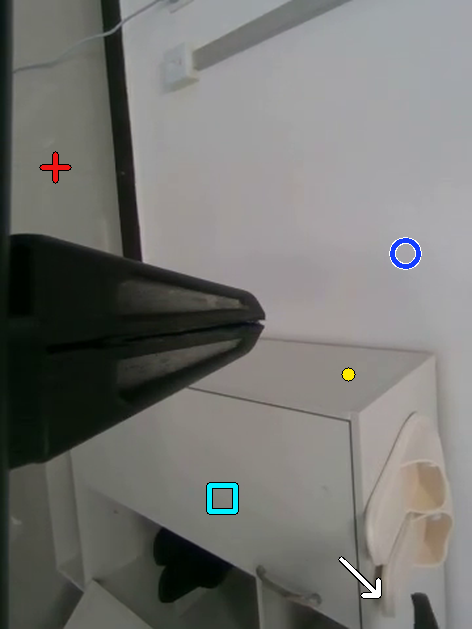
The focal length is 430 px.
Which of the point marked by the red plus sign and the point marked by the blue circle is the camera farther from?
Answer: The point marked by the red plus sign
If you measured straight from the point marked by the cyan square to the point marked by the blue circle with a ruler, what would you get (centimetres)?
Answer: 41.1 cm
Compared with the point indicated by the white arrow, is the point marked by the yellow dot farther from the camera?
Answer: Yep
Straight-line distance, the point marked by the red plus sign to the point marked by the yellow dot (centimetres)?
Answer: 72.2 cm
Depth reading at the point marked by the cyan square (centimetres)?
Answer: 54.0 cm
